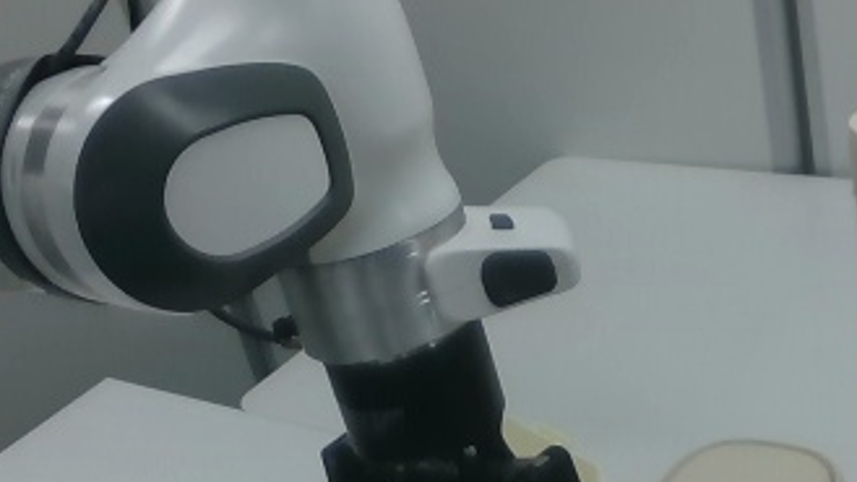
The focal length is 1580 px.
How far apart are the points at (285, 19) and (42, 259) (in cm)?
13.5
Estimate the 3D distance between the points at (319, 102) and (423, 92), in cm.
6.1
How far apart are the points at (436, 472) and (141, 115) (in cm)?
23.0
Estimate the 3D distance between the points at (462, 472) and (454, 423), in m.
0.031
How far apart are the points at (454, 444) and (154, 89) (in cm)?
20.8
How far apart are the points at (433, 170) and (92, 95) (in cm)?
14.9
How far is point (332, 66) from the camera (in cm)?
62.6
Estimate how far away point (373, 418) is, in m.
0.704
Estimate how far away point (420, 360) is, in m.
0.696
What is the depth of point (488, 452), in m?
0.717
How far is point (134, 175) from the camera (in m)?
0.576
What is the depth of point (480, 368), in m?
0.710
